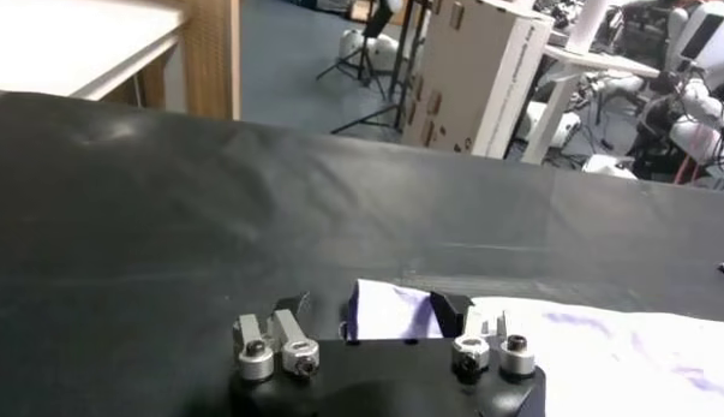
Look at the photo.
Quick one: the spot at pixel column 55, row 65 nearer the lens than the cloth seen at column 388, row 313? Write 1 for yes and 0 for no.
0
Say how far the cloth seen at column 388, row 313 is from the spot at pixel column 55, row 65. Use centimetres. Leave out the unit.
49.4
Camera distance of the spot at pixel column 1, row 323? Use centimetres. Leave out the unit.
18.2
